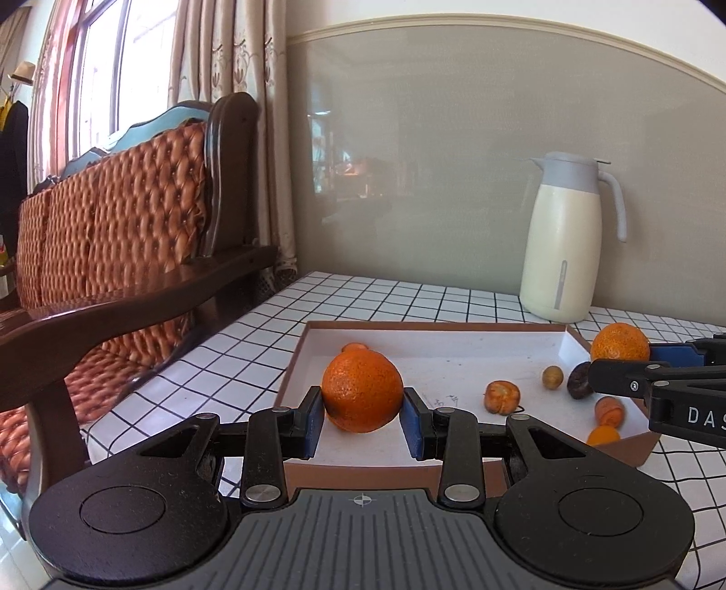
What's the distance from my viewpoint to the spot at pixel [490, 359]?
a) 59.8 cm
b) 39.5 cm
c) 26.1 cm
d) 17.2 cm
b)
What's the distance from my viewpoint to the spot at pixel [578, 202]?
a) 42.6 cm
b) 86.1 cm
a)
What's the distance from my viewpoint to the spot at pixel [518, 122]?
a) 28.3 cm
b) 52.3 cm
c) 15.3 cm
b)
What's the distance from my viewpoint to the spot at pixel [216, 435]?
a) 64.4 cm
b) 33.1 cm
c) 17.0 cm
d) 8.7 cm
d)
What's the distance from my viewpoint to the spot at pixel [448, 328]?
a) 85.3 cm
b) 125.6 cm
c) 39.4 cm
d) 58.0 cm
c)
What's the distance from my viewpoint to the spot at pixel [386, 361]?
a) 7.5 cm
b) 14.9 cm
b)
